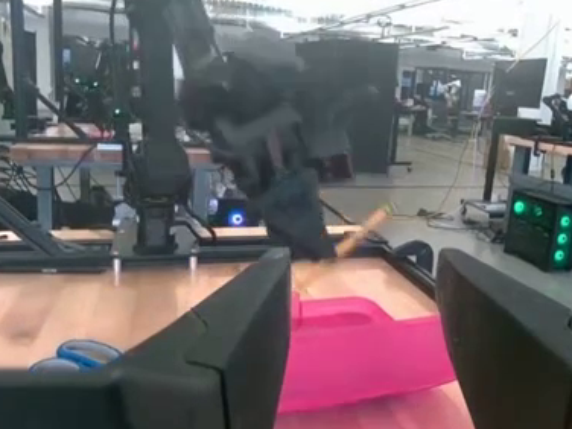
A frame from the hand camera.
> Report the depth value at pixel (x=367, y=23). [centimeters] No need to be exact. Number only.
482
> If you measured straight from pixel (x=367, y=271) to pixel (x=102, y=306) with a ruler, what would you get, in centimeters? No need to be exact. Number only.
38
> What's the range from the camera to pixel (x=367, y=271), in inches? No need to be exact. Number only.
30
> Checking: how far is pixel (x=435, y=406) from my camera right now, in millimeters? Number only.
429
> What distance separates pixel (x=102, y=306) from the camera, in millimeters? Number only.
601
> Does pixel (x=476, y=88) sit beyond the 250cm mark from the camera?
yes
